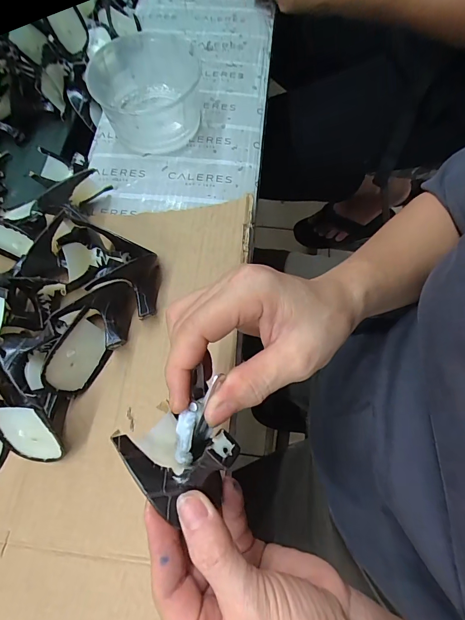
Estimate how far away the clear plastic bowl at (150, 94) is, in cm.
40.4
